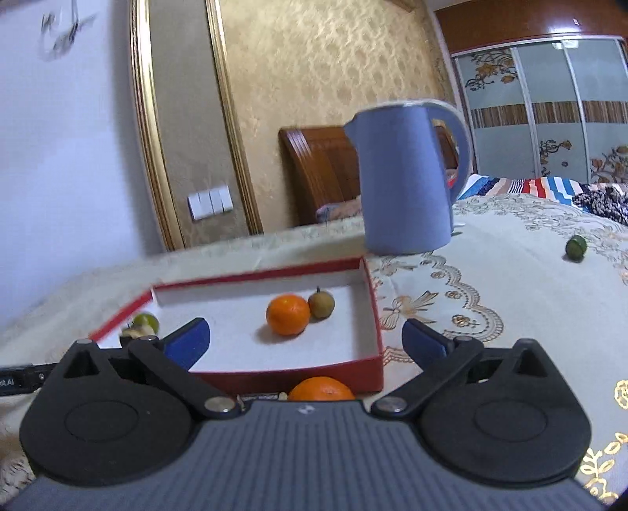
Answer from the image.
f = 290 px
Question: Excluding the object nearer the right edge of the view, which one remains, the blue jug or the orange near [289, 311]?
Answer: the orange

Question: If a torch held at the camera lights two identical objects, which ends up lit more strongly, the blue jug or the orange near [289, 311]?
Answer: the orange

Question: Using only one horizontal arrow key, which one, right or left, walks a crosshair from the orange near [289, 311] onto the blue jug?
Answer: right

